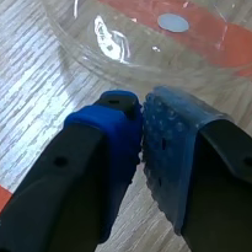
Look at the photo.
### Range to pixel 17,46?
Approximately 183 mm.

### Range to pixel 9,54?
Approximately 181 mm.

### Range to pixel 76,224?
Approximately 88 mm.

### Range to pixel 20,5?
Approximately 193 mm.

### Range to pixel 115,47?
Approximately 179 mm.

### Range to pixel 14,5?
Approximately 193 mm.

